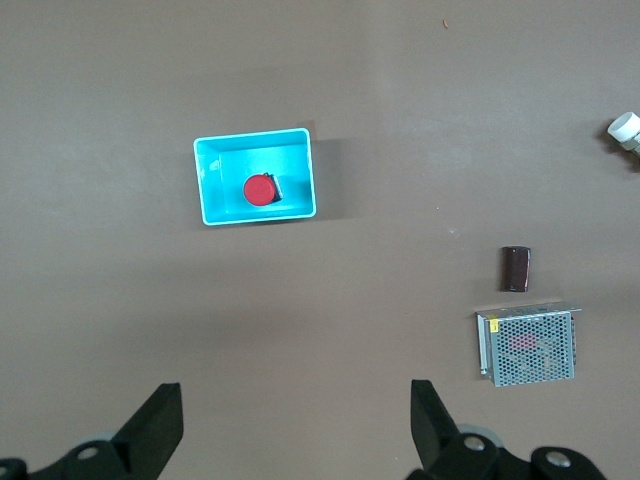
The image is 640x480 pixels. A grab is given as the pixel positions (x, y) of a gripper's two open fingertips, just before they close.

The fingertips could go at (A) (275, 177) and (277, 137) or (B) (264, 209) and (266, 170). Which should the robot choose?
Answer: B

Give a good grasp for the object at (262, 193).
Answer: [[262, 166], [263, 212]]

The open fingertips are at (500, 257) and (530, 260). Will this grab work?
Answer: Yes

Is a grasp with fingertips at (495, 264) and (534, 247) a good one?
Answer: Yes

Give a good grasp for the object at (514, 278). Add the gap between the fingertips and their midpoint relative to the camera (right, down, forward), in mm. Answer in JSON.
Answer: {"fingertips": [[494, 264], [535, 265]], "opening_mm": 59, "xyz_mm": [271, 29, 545]}

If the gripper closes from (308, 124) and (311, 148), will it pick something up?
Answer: No

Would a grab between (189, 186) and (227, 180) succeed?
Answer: Yes

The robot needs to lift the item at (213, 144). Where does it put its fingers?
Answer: [[253, 128], [256, 150]]

